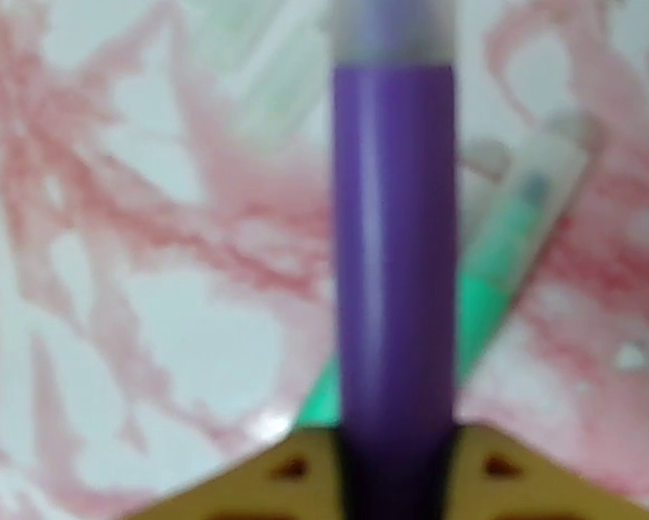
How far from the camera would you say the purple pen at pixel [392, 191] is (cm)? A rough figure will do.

8 cm

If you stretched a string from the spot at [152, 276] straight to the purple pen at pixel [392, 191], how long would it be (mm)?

151 mm

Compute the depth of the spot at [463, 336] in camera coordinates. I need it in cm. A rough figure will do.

16 cm

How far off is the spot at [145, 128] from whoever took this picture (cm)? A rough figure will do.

22 cm

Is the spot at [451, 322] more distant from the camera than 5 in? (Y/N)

N

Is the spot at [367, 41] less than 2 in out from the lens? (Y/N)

N

